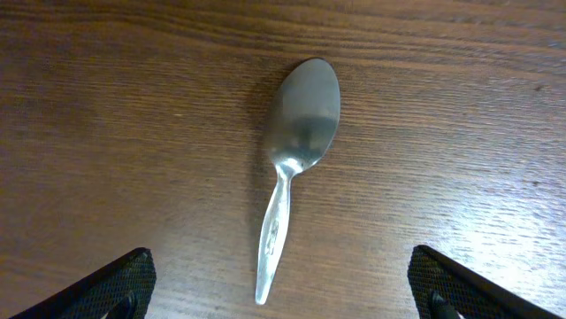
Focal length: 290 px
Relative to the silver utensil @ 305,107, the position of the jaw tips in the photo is lower.
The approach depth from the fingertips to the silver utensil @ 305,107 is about 3.7 centimeters.
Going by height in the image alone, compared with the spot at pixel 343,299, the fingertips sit higher.
